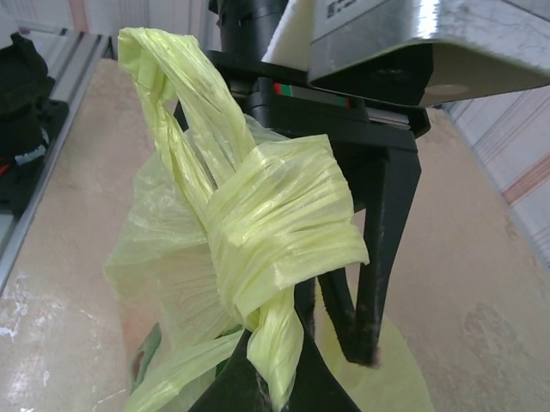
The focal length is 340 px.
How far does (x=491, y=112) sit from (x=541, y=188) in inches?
7.72

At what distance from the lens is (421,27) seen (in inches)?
2.15

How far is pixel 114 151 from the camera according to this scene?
467 mm

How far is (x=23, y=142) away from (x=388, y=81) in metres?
0.457

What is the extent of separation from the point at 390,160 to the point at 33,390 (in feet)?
1.124

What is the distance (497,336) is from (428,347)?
0.105 metres

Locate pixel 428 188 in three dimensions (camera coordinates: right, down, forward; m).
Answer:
(0.264, -0.026, 0.574)

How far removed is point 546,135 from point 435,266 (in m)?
0.331

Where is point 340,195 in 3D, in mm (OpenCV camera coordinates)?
(17, -2, 83)

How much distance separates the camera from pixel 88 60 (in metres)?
0.579

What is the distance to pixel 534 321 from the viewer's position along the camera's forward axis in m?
0.450

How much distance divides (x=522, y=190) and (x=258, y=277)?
695 mm

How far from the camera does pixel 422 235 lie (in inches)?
19.76

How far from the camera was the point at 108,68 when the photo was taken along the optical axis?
578 millimetres

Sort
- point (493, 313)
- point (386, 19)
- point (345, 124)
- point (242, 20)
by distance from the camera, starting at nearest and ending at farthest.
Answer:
point (386, 19), point (345, 124), point (242, 20), point (493, 313)

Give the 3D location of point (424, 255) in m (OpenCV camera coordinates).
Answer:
(0.214, 0.073, 0.478)

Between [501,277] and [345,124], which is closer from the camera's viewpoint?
[345,124]

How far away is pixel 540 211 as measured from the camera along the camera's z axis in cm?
56.9

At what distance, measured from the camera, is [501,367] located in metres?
0.396

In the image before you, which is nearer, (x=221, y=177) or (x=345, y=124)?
(x=221, y=177)

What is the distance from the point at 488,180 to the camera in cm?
63.4

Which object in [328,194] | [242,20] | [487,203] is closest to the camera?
[328,194]

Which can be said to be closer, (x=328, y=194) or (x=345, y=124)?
(x=328, y=194)
